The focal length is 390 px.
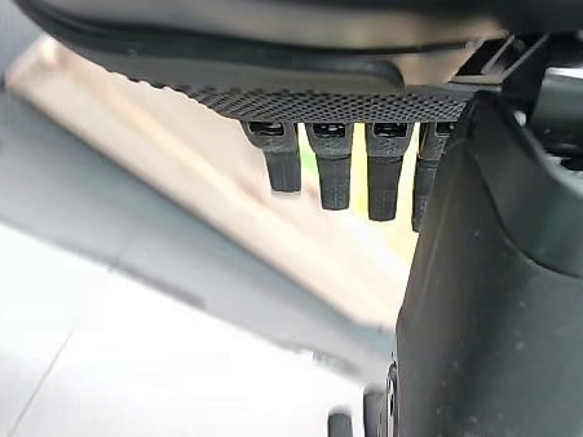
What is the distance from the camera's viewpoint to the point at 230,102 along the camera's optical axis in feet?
0.28

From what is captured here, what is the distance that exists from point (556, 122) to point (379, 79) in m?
0.03

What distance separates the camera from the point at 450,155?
5.8 centimetres

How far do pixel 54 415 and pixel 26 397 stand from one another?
4.7 cm

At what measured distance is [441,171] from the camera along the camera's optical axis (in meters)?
0.06

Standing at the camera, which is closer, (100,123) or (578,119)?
(578,119)

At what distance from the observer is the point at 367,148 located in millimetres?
119

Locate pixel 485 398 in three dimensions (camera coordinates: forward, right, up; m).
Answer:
(0.056, 0.030, -0.028)

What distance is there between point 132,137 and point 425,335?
0.755 ft

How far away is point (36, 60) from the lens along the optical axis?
0.21 meters

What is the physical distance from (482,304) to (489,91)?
33 mm

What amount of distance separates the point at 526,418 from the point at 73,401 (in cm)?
67.8

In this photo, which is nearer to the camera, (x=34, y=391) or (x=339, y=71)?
(x=339, y=71)

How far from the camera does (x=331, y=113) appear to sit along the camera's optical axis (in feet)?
0.29

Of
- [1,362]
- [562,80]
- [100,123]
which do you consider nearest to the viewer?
[562,80]

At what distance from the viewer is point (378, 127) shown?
0.332 ft

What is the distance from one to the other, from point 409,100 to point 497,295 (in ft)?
0.15

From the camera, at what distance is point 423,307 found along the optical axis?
2.53 inches

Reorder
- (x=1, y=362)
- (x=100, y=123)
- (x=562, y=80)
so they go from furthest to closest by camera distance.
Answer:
(x=1, y=362), (x=100, y=123), (x=562, y=80)

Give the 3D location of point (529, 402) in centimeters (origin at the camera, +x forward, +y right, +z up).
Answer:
(5.4, 3.6, -2.8)

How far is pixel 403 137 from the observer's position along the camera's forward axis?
0.10 meters

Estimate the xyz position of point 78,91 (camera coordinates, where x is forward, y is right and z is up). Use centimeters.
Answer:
(22.7, -10.7, 6.5)

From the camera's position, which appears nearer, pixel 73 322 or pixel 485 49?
pixel 485 49
